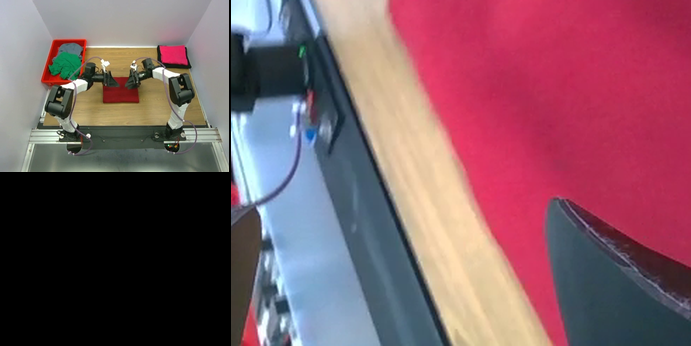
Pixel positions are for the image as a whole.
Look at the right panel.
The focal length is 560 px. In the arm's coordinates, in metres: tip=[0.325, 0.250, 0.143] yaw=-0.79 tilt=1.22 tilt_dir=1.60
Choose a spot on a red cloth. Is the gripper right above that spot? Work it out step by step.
Red cloth: at (671, 10)
Where the gripper would land: (677, 167)
Error right in the image ≈ -0.007 m
Error up in the image ≈ 0.055 m
Image right, in the arm's axes = (cos(yaw), sin(yaw)) = (cos(-0.79), sin(-0.79)) = (0.704, -0.710)
Image up, in the arm's axes = (-sin(yaw), cos(yaw)) = (0.710, 0.704)
Move = error right × image right + error up × image up = -0.007 × (0.704, -0.710) + 0.055 × (0.710, 0.704) = (0.034, 0.044) m
Goal = tip + move = (0.325, 0.250) + (0.034, 0.044) = (0.359, 0.294) m
Distance to move = √(0.034² + 0.044²) = 0.056 m
Lined up (within 0.02 m)? 0.056 ≥ 0.02, so no
